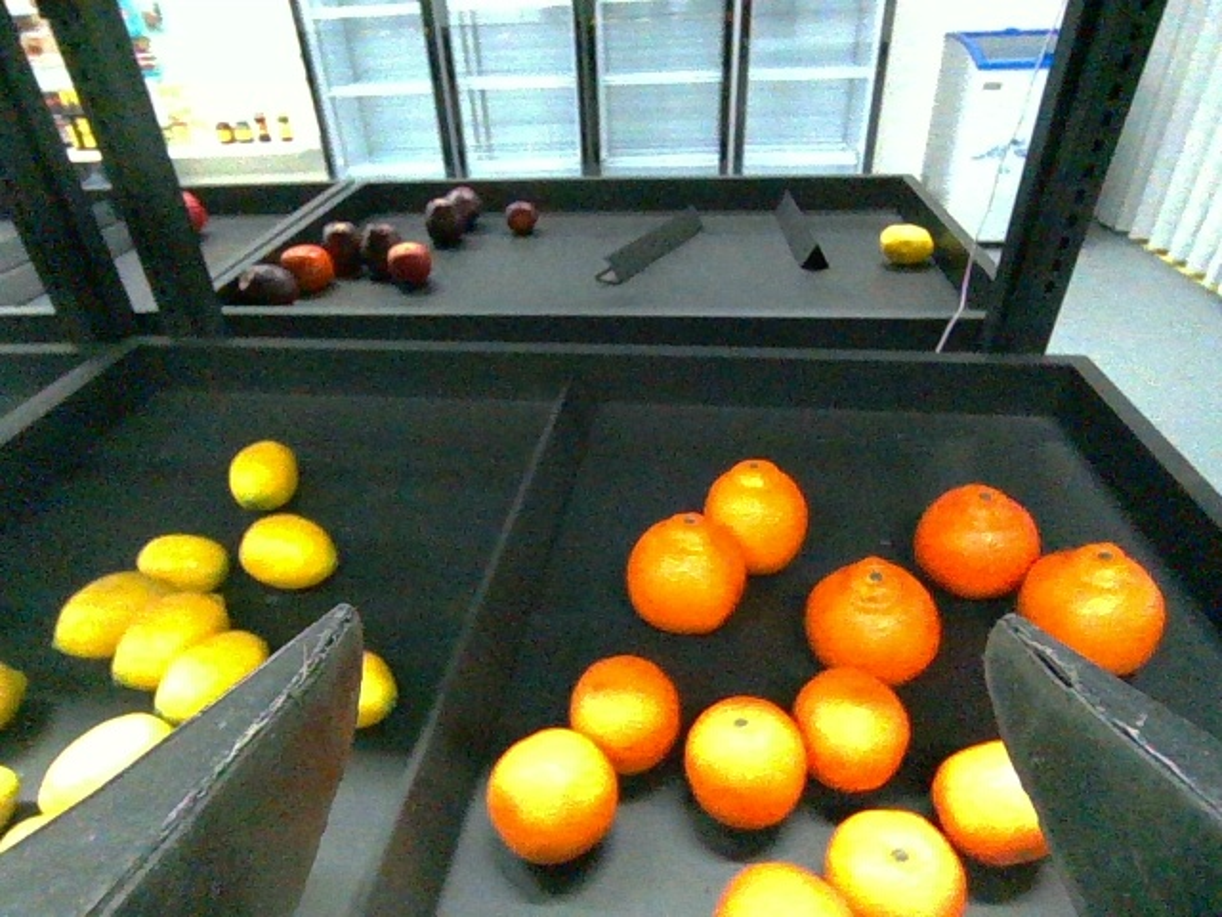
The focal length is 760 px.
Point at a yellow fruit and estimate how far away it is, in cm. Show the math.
Location: (287, 549)
Edges: (239, 552), (335, 552)
Apparent span = 335 - 239 = 96 px
Actual span ≈ 8.3 cm
Depth = focal length · actual span / apparent span = 760 · 8.3 / 96 = 65.7 cm
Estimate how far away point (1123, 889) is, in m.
0.077
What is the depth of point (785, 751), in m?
0.465
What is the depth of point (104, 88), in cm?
89.9
